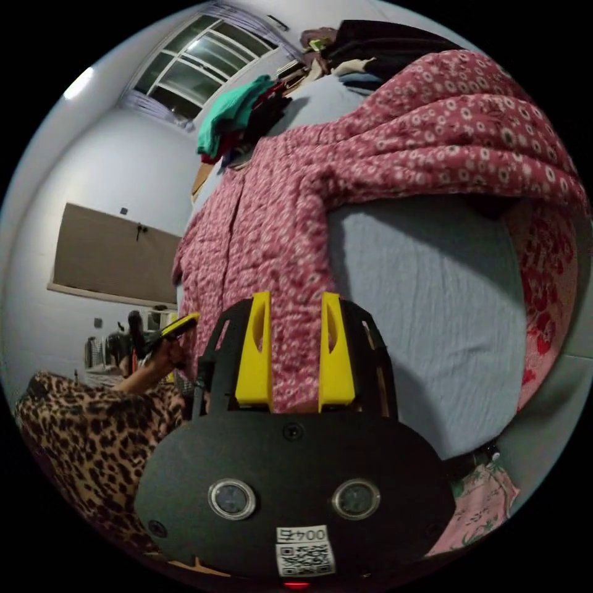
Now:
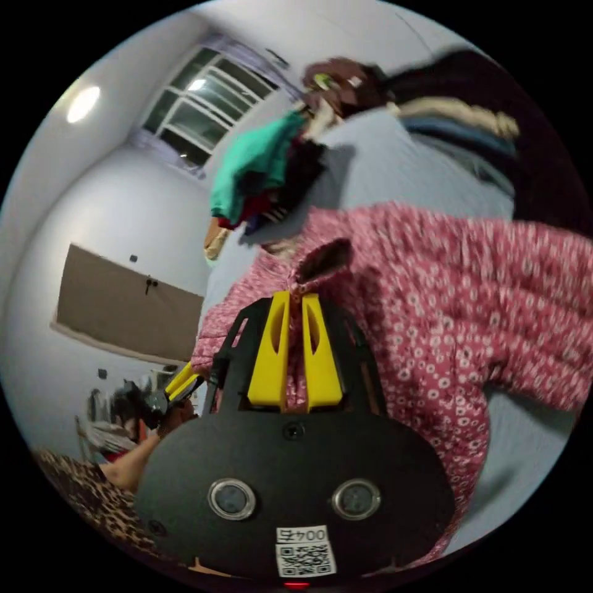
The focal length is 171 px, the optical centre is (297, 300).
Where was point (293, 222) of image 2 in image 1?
[252, 150]
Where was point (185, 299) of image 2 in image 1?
[172, 242]
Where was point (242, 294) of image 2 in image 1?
[207, 206]
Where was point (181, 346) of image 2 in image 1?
[167, 285]
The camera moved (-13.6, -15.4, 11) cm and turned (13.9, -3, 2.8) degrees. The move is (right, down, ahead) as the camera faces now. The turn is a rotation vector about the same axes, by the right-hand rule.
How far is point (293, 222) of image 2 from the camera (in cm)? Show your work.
Same point in image 1: (252, 150)
Lens distortion: too large to triangulate
Depth by eye ≈ 41.5 cm
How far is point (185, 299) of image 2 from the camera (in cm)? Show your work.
Same point in image 1: (172, 242)
Lens distortion: too large to triangulate
Depth by eye ≈ 131.7 cm
